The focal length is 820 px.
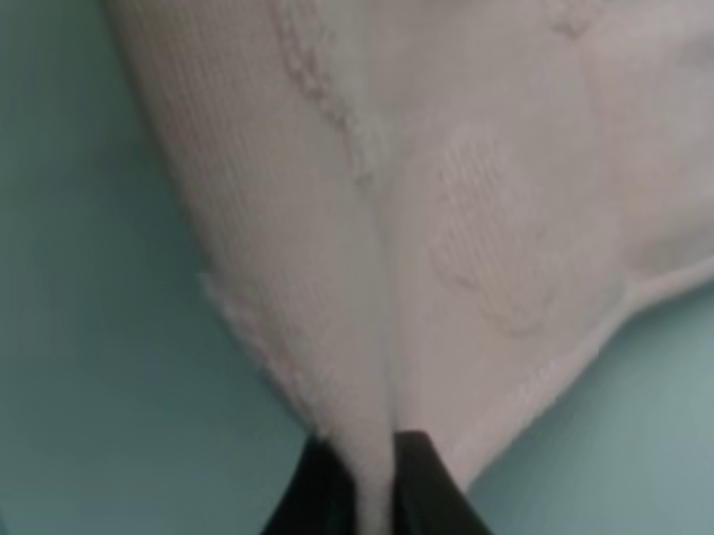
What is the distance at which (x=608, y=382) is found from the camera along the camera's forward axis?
8.24 inches

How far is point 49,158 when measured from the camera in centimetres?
19.7

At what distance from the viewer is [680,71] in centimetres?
18.4

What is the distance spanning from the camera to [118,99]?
7.54 inches

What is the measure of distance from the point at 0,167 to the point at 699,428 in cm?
18.4

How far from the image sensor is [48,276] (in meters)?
0.207

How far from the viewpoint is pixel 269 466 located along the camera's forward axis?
0.222m

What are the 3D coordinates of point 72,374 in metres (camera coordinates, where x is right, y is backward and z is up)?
(-0.074, -0.216, -0.028)

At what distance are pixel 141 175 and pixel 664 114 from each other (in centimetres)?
12.1

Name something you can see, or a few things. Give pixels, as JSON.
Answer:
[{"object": "pink towel", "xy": [447, 194]}]

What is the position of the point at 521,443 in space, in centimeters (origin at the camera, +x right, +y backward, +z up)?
(4.2, -21.3, -4.5)

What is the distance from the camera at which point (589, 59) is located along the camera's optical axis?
18.4 centimetres

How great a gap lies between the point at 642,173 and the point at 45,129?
0.139 metres

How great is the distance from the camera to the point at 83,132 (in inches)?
7.66

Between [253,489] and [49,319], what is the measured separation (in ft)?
0.229
